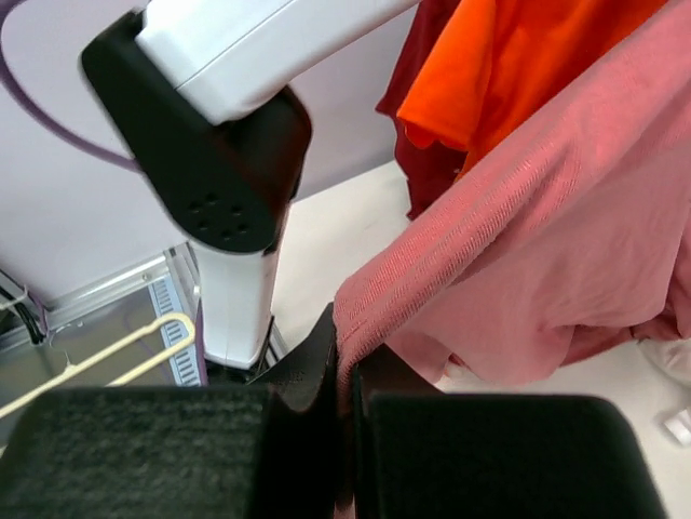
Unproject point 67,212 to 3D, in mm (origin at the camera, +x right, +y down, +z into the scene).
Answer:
(-399, -70, 589)

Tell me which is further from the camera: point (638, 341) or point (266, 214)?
point (638, 341)

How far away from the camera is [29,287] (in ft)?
2.062

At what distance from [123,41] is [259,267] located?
16.4cm

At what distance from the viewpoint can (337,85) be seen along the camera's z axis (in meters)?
0.672

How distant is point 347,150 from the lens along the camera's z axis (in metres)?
0.770

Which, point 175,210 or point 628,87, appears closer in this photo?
point 628,87

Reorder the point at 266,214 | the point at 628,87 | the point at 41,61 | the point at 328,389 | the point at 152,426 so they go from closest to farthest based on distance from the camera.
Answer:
the point at 152,426, the point at 328,389, the point at 628,87, the point at 266,214, the point at 41,61

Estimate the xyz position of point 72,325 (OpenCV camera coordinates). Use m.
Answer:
(-0.426, 0.097, 0.642)

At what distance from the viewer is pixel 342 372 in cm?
9.6

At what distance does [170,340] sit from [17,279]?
0.798 ft

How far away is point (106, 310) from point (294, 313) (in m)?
0.302

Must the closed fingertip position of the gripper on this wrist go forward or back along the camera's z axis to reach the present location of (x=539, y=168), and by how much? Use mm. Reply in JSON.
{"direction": "back", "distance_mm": 24}

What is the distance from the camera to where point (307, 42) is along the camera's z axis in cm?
17.3

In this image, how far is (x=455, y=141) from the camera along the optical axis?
1.476ft

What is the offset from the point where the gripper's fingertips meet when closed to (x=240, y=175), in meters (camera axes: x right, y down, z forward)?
(-0.054, -0.060, 0.061)

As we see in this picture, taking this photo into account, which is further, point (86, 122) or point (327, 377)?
point (86, 122)

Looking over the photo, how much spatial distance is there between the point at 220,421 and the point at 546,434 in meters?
0.026

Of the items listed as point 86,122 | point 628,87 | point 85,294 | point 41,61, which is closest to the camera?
point 628,87

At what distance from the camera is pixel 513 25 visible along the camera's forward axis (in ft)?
1.303

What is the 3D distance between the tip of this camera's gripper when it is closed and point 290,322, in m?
0.469

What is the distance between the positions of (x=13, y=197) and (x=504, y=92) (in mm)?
609

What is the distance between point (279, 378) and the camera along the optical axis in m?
0.085

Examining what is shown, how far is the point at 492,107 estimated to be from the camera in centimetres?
45.6

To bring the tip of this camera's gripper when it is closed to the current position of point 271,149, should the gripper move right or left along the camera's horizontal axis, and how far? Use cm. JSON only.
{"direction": "left", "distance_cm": 4.1}

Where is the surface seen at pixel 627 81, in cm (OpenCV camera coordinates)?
(9.7, -6.3, 14.5)

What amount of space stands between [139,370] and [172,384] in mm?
55
